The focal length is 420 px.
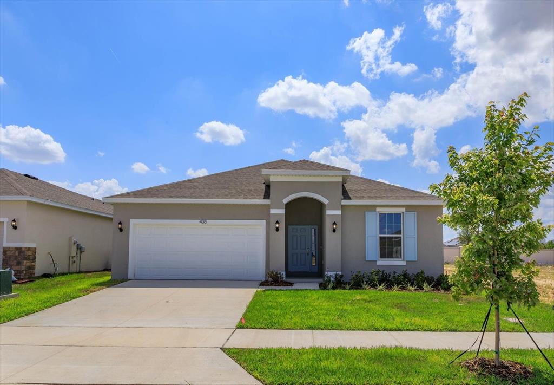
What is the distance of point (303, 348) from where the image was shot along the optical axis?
22.2 ft

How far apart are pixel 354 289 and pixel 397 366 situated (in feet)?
24.5

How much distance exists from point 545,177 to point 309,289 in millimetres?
8470

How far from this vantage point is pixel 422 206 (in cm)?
1537

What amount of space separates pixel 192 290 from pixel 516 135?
33.0 feet

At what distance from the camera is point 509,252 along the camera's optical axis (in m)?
5.75

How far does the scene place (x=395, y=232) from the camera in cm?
1544

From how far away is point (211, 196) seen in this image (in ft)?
50.9

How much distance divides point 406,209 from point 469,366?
388 inches

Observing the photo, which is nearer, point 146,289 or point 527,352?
point 527,352

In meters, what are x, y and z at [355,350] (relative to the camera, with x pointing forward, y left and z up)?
(6.62, -1.25, -2.52)

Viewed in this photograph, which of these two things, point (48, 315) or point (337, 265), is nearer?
point (48, 315)

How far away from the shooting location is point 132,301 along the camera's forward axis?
11141 millimetres

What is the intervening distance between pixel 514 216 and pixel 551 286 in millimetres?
13263

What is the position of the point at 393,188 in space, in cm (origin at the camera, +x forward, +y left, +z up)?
(1644, -459, 15)

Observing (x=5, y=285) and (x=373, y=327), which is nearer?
(x=373, y=327)

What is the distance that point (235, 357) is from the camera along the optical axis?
6320 mm

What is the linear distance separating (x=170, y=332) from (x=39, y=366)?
243 centimetres

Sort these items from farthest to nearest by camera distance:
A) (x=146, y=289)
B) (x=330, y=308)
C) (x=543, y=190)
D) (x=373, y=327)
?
(x=146, y=289), (x=330, y=308), (x=373, y=327), (x=543, y=190)

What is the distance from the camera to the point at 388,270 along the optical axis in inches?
597

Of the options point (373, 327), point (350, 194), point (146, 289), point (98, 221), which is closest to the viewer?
point (373, 327)

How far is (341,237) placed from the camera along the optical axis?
1507 cm

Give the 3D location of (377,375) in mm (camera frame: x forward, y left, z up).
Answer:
(5516, -1340, -2428)
